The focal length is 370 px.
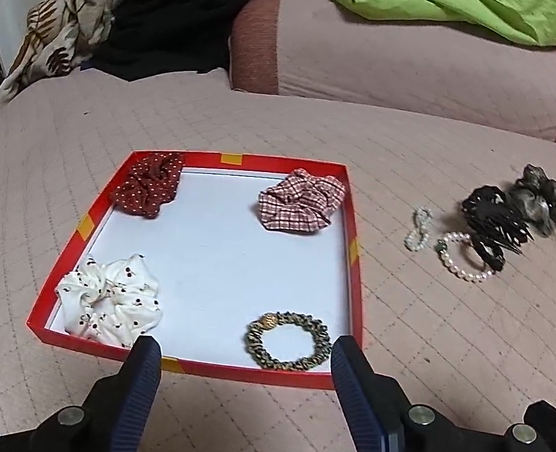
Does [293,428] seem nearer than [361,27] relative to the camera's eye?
Yes

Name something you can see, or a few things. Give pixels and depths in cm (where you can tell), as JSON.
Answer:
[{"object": "plaid scrunchie", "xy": [299, 205], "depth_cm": 36.3}, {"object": "dotted red scrunchie", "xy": [147, 184], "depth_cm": 35.8}, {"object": "white scrunchie", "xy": [109, 301], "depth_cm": 25.8}, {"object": "red tray", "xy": [348, 234], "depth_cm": 35.2}, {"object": "leopard hair tie", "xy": [287, 339]}]

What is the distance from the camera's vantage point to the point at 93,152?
0.481m

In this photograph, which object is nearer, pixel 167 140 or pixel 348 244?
pixel 348 244

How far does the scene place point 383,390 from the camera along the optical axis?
84 millimetres

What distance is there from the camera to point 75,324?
231 mm

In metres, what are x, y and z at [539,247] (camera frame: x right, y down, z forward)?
(0.330, 0.021, 0.373)

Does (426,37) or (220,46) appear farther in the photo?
(220,46)

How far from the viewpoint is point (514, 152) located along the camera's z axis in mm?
542

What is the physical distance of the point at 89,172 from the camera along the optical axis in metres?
0.441

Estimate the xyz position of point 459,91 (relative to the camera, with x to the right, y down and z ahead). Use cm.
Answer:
(35.4, -26.2, 61.2)

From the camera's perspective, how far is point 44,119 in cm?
56.8

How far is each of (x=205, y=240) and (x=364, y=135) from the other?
313 millimetres

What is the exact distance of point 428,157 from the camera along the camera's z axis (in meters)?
0.500

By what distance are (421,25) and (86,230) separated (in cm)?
65.4

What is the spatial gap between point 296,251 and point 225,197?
0.107 meters

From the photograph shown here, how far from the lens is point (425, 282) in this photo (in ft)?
1.088

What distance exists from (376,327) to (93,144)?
469mm
